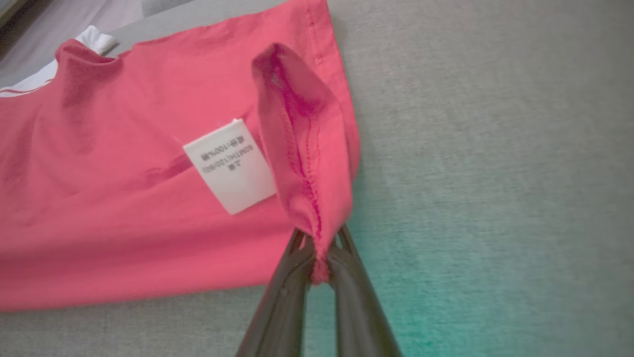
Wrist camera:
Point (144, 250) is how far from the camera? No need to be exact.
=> 13 centimeters
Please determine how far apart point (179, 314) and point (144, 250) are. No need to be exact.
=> 4 centimeters
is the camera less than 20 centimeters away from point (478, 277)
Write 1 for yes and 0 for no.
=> 1
